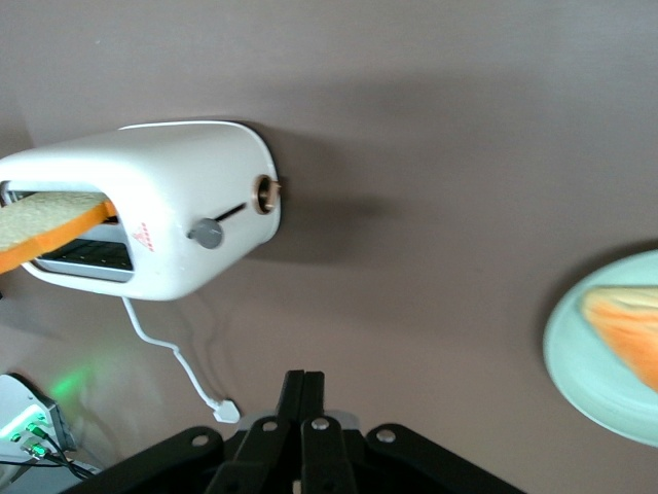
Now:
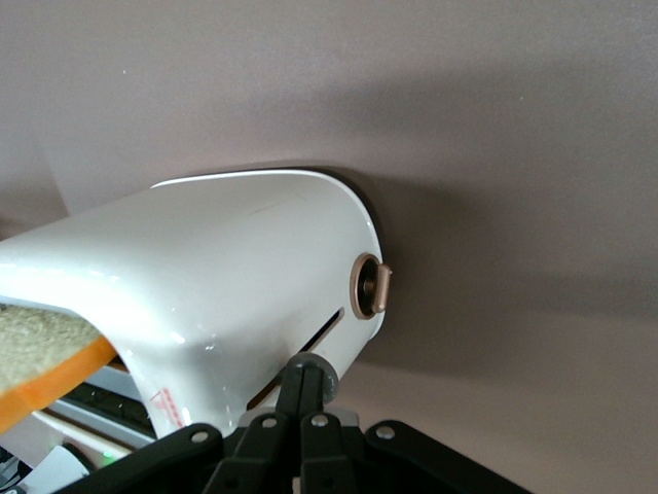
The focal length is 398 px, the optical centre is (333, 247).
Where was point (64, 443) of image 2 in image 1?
[7, 372]
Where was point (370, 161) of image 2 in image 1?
[270, 118]
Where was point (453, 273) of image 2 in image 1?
[320, 192]
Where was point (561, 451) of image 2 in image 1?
[384, 307]
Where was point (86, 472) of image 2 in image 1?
[31, 396]
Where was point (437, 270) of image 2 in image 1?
[311, 190]
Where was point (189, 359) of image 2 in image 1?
[157, 204]
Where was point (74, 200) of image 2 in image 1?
[43, 139]
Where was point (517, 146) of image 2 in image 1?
[351, 114]
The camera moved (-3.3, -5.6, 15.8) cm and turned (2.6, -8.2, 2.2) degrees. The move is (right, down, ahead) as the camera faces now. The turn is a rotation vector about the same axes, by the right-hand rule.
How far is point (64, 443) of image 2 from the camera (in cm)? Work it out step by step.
Match in image 1: (7, 372)
Lens distortion: small
Corrected for the turn = (7, 372) rotated by (-2.6, 8.2, -2.2) degrees = (94, 389)
Shift in y = 389 − 443 = -54 px
Pixels from centre = 389 − 247 = 142 px
Depth = (focal length × move down − pixels from centre × move ahead) / shift = (398 × (-5.6) − 142 × 15.8) / (-54) = (-2228.8 − 2243.6) / (-54) = -4472.4 / (-54) = 82.8 cm
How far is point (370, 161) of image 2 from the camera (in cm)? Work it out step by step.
Match in image 1: (270, 118)
Lens distortion: small
Corrected for the turn = (270, 118) rotated by (-2.6, 8.2, -2.2) degrees = (324, 141)
Shift in x = 324 − 370 = -46 px
Pixels from centre = 324 − 333 = -9 px
Depth = (focal length × move right − pixels from centre × move ahead) / shift = (398 × (-3.3) − (-9) × 15.8) / (-46) = (-1313.4 − (-142.2)) / (-46) = -1171.2 / (-46) = 25.5 cm
